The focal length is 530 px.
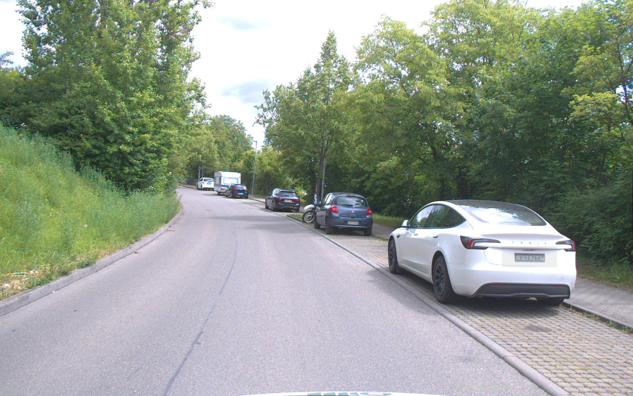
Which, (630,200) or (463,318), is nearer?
(463,318)

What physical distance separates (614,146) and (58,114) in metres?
19.3

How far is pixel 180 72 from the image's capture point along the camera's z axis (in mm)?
22943

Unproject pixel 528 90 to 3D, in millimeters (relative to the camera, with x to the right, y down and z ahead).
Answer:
(6018, -2873, 15477)

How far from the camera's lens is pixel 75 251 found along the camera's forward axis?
10413 mm

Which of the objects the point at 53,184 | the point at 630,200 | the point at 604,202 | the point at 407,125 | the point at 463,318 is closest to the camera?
the point at 463,318

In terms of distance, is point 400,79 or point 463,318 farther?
point 400,79

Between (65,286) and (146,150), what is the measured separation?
14.0m

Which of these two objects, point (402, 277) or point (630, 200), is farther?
point (630, 200)

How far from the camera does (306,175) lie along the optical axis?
43744 mm

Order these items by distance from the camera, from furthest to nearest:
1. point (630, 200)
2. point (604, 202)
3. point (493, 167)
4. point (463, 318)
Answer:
point (493, 167) → point (604, 202) → point (630, 200) → point (463, 318)

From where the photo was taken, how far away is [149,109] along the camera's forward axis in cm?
2299

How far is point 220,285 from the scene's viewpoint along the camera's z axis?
8.93 metres

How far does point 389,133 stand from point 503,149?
783cm

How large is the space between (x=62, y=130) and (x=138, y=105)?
313cm

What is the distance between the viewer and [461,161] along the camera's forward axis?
19.7 m

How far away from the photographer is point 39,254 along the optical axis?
9.13 meters

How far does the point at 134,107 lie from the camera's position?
20.5 m

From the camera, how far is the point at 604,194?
11.4 m

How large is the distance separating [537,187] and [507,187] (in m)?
3.28

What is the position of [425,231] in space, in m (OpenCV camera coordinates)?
(1.72, 0.58, 8.78)

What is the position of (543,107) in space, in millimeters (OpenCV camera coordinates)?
(6021, -2266, 14469)

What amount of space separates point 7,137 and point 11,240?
8.71 m
